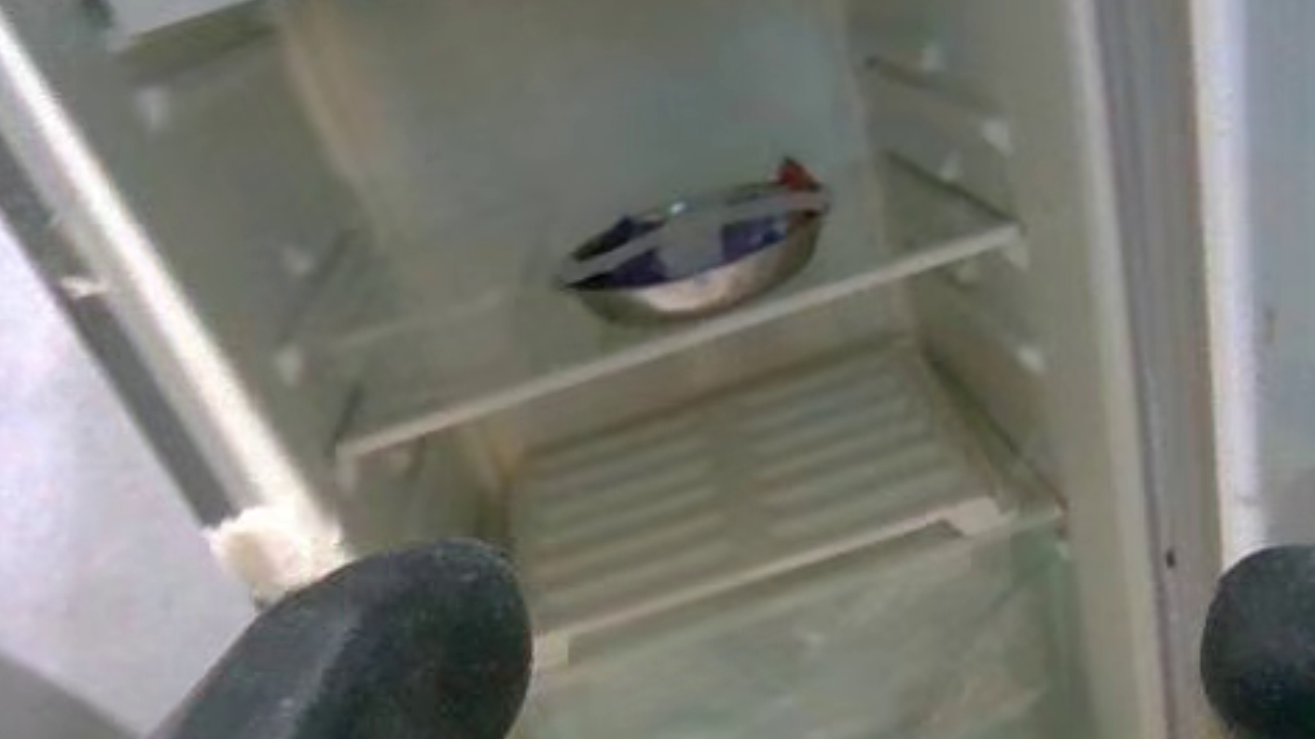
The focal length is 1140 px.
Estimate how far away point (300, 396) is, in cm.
57.5
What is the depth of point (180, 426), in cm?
48.1
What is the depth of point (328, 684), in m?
0.069
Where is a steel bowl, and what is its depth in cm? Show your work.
Location: (695, 253)
Opposite edges: (578, 299), (828, 208)
Size in pixels = sqrt((828 - 578)^2 + (299 - 208)^2) = 266 px
Physical size ≈ 14.3 cm
Distance from the camera = focal length * physical size / size in pixels = 1140 * 14.3 / 266 = 61.3 cm
